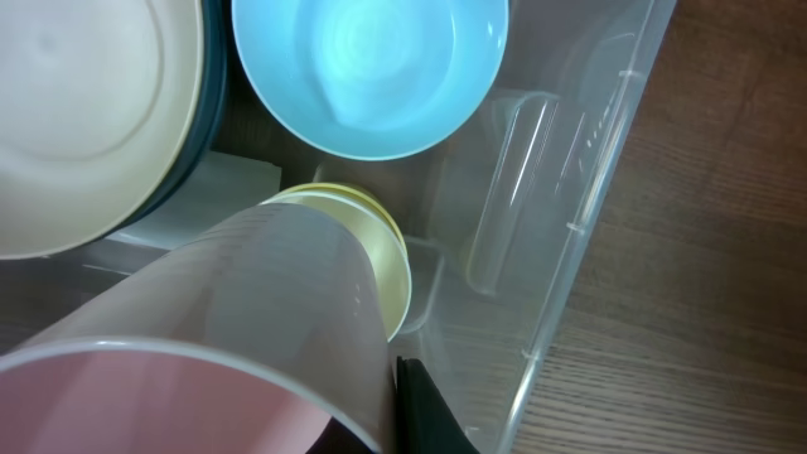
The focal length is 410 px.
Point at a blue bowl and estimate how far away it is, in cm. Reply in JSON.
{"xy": [371, 69], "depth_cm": 22.5}
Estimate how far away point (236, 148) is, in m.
0.255
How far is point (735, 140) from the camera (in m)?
0.269
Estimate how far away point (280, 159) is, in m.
0.258
